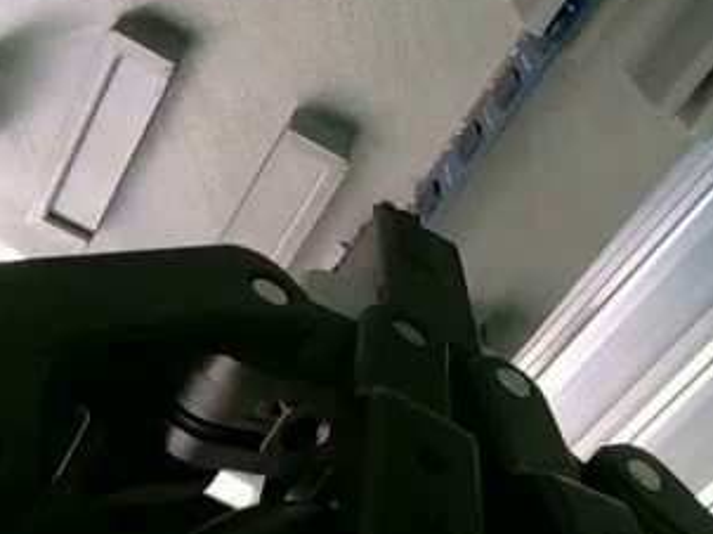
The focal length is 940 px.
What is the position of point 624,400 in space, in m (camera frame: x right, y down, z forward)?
(0.081, 0.041, 0.284)

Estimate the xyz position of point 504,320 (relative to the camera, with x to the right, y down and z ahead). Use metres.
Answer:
(0.042, 0.015, 0.266)

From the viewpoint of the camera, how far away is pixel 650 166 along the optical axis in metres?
0.24

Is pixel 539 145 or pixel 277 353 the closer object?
pixel 277 353

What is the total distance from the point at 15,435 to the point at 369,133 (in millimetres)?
173

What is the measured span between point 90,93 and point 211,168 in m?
0.04

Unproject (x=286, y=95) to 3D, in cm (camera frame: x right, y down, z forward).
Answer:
(-1.7, -4.2, 23.6)

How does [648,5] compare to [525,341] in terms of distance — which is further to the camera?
[525,341]

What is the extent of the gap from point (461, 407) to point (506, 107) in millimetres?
113

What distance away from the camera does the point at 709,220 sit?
0.839ft

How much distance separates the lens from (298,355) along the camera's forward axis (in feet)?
0.39

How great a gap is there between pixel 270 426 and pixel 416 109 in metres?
0.14

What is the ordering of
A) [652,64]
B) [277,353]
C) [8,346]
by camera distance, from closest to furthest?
1. [8,346]
2. [277,353]
3. [652,64]

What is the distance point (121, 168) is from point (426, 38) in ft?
0.27

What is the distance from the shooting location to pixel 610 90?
23.4 cm

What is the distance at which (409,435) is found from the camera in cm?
9.9

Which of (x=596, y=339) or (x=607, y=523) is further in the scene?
(x=596, y=339)

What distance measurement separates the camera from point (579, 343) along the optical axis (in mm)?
275

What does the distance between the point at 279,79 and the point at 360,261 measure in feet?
0.30

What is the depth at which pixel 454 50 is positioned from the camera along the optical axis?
230 millimetres

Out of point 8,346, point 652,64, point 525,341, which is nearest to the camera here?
point 8,346

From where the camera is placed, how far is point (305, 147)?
0.23m

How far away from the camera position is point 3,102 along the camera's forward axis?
23.8 centimetres
